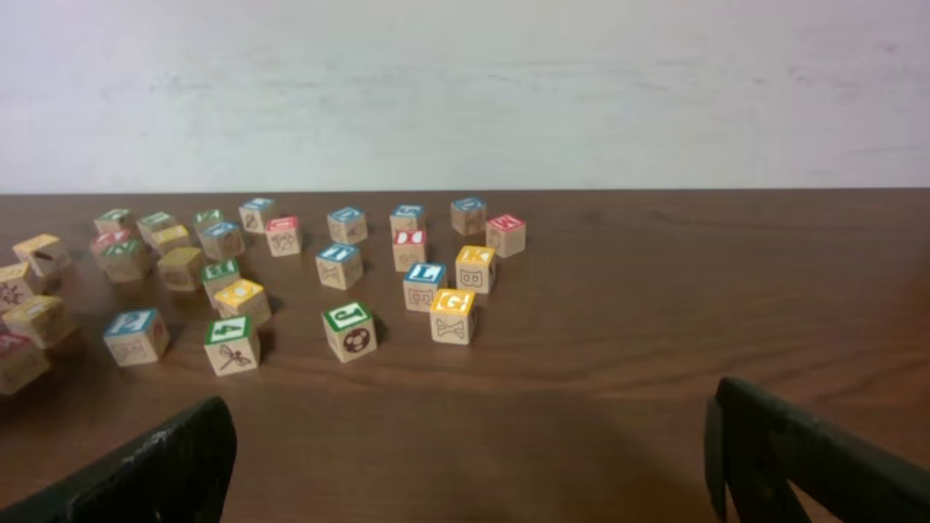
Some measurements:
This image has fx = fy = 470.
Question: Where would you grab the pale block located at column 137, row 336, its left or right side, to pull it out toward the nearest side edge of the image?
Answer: Left.

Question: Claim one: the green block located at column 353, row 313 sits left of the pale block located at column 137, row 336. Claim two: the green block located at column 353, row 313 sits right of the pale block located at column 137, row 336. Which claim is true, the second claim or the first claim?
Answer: The second claim.

